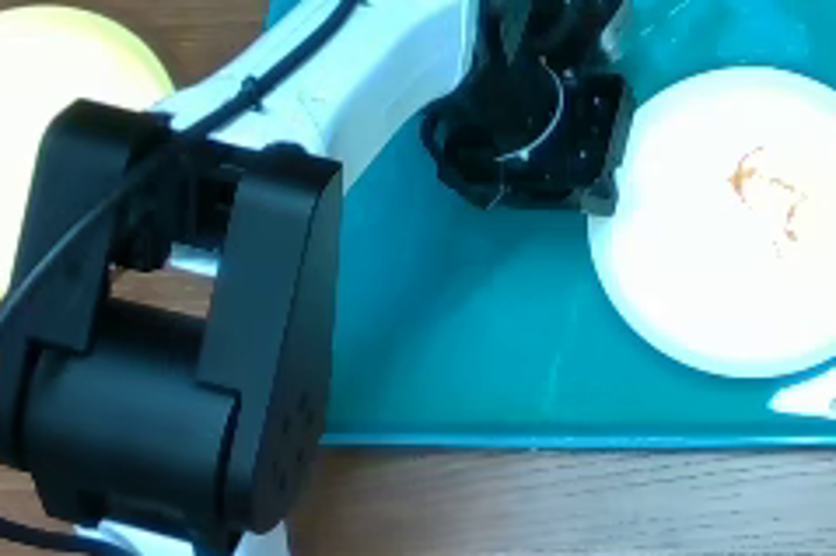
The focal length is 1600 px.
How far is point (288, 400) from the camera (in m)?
0.506
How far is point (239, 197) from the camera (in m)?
0.491
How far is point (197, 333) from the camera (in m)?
0.515
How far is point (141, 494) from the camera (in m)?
0.504
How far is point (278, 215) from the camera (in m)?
0.489
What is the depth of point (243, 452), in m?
0.491
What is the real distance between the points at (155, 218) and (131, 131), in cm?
4.1
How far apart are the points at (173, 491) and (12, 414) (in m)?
0.056
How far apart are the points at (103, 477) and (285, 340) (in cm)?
7.7
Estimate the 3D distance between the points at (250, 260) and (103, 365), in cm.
6.1
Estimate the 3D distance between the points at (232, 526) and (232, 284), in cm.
7.8
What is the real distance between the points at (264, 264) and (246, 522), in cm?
8.3
